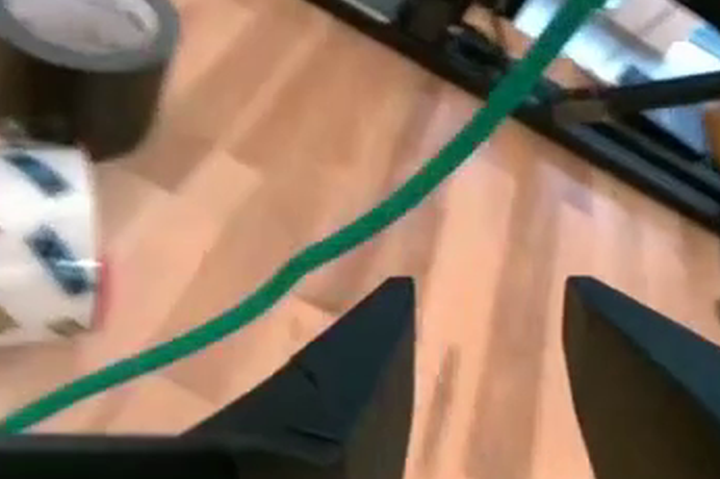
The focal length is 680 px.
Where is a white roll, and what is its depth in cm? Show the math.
Location: (19, 257)
Opposite edges: (13, 146), (26, 342)
Span in the image = √((26 − 13)² + (342 − 146)²) = 196 px
Physical span ≈ 8.1 cm
Distance = focal length × physical span / span in the image = 680 × 8.1 / 196 = 28.1 cm
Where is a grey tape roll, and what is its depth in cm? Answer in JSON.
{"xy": [75, 19], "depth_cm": 37.8}
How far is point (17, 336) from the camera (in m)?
0.27
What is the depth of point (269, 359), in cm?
37.1
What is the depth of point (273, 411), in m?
0.06
